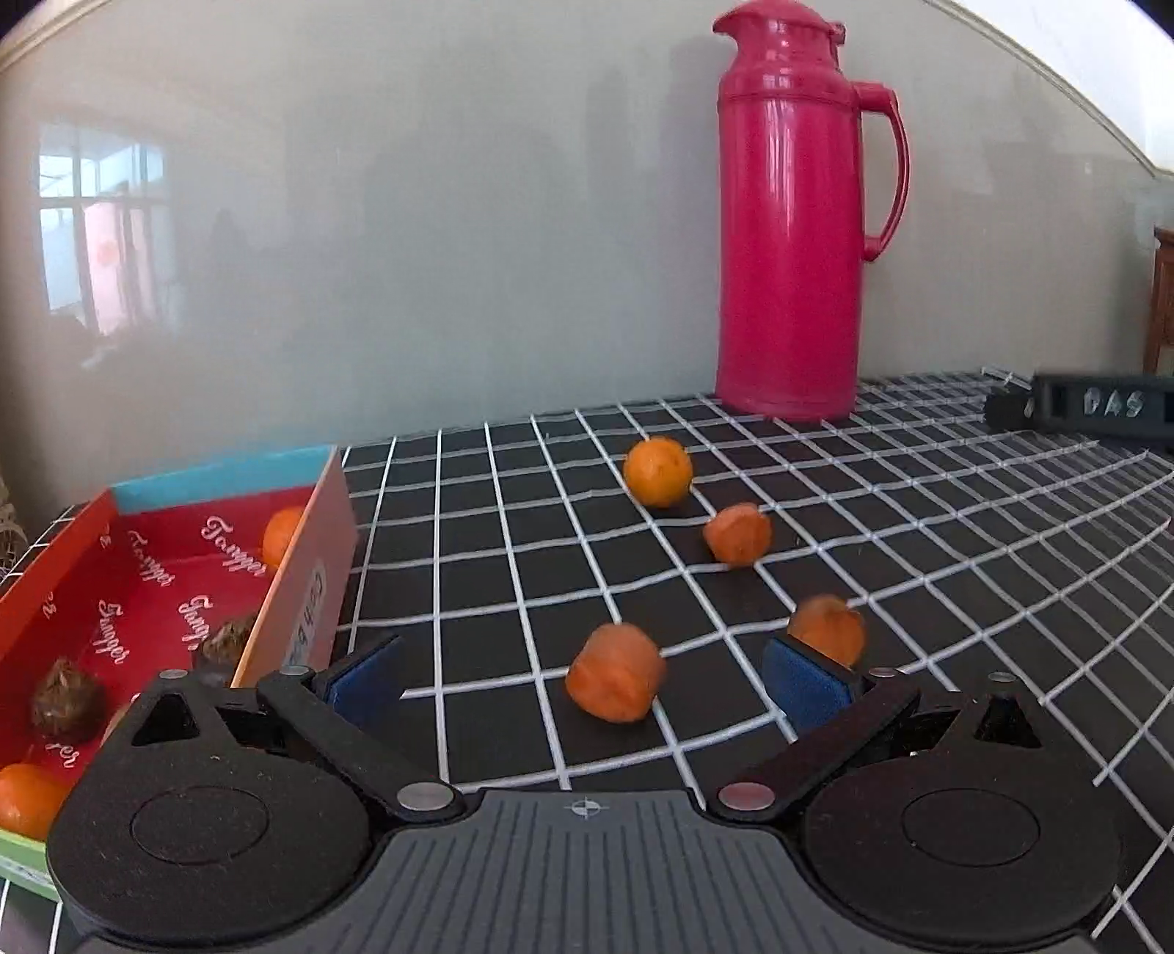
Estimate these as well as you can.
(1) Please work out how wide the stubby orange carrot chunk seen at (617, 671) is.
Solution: 1.1 inches
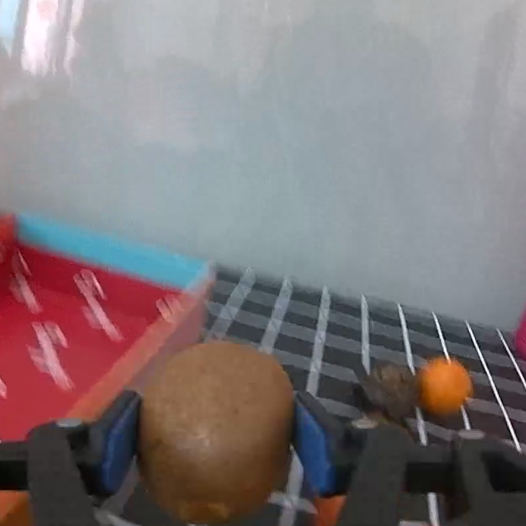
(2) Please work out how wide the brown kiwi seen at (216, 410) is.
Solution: 1.4 inches
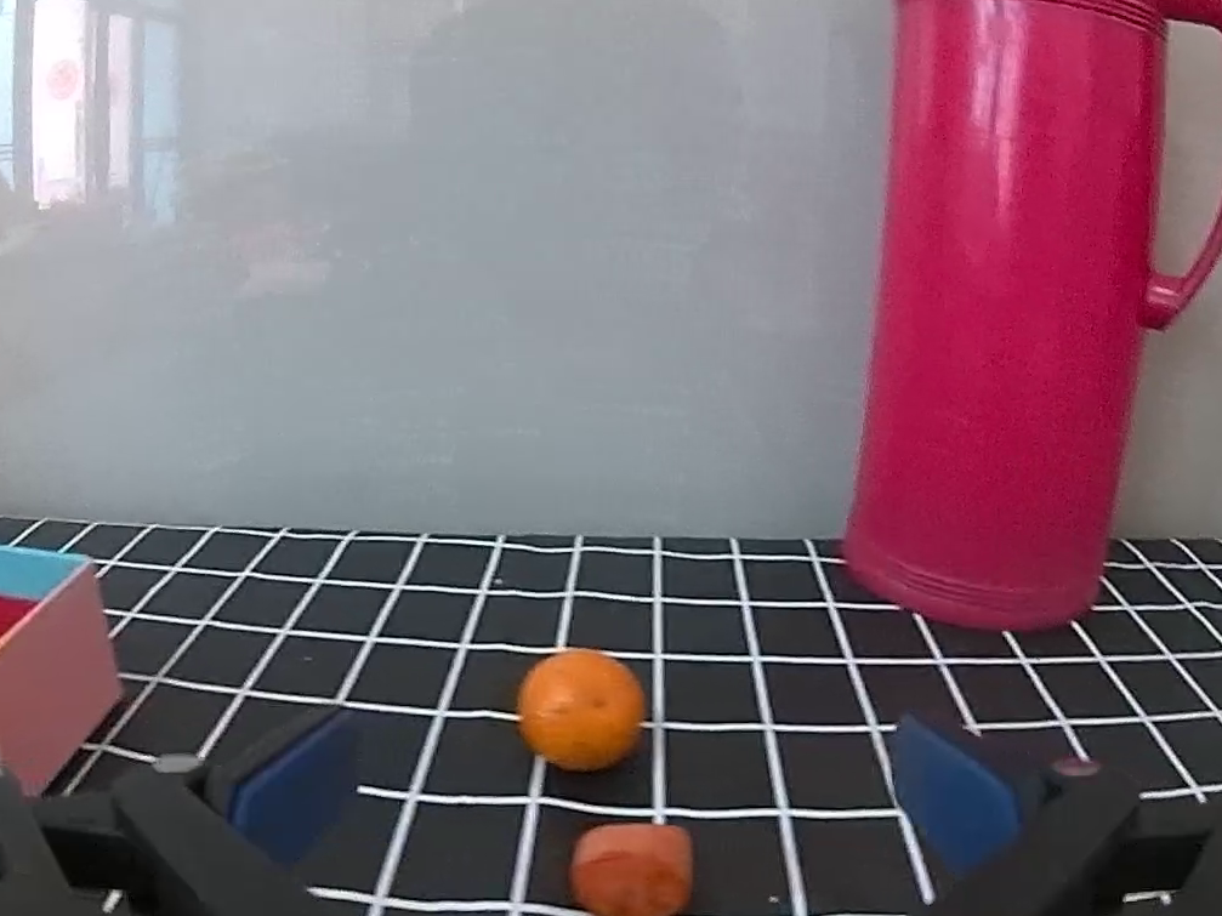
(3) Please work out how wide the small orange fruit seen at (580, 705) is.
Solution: 1.5 inches
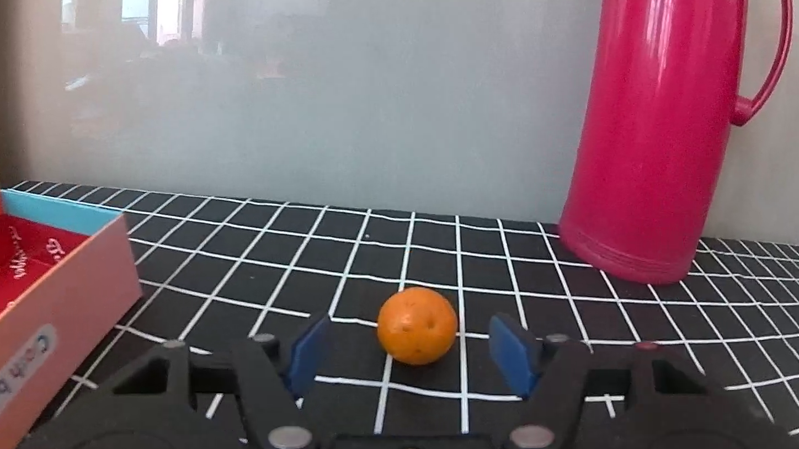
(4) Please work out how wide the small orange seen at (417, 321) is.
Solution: 1.5 inches
